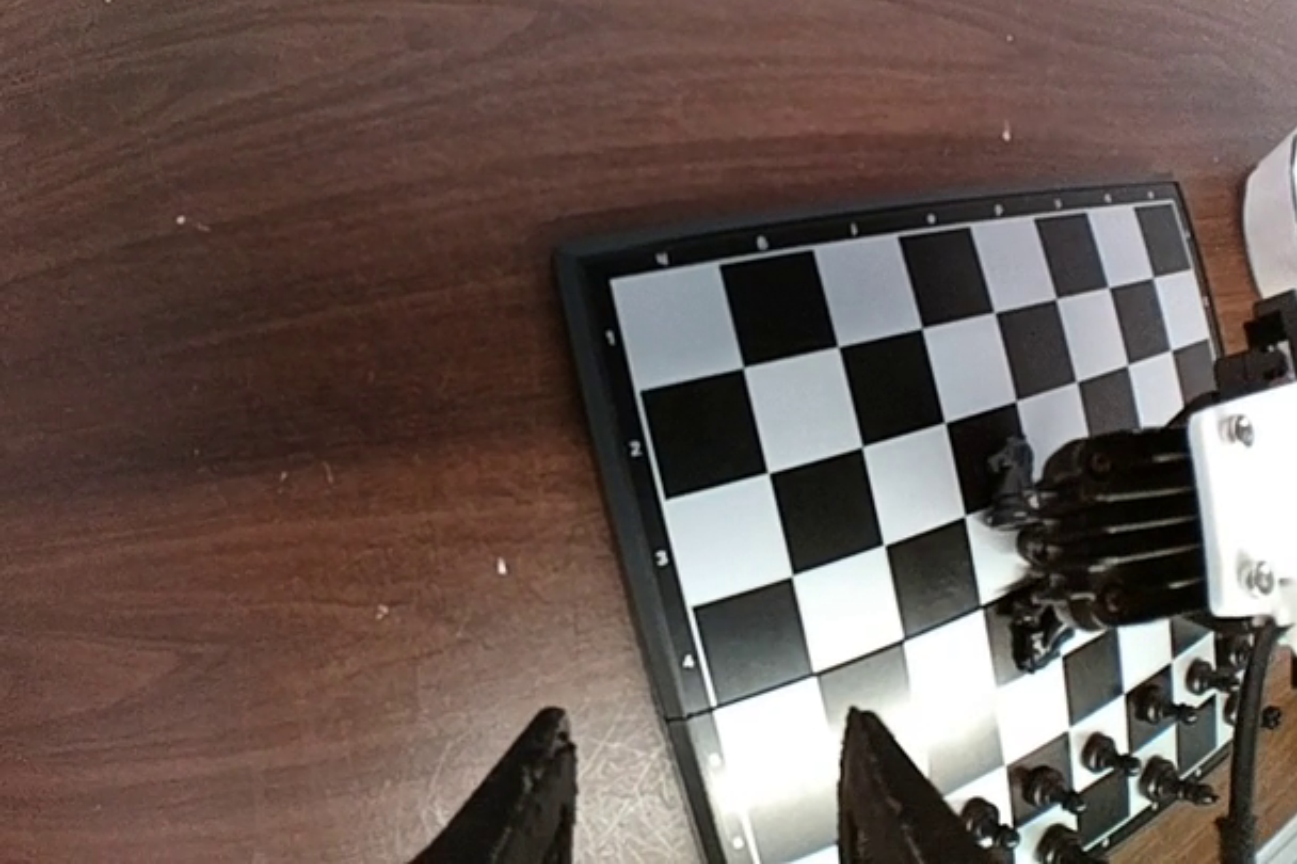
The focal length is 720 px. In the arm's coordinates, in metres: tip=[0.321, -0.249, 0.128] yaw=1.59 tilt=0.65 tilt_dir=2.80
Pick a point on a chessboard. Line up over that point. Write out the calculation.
Chessboard: at (807, 382)
Spot straight below the gripper: (606, 614)
Offset right in the picture ≈ 0.057 m
Offset up in the picture ≈ 0.070 m
Picture right, in the arm's axes = (cos(yaw), sin(yaw)) = (cos(1.59), sin(1.59)) = (-0.019, 1.000)
Picture up, in the arm's axes = (-sin(yaw), cos(yaw)) = (-1.000, -0.019)
Move = offset right × picture right + offset up × picture up = 0.057 × (-0.019, 1.000) + 0.070 × (-1.000, -0.019) = (-0.071, 0.056) m
Target = tip + move = (0.321, -0.249) + (-0.071, 0.056) = (0.250, -0.193) m
Length of the move = √((-0.071)² + 0.056²) = 0.090 m
Lined up before the move (within 0.02 m)? 0.090 ≥ 0.02, so no
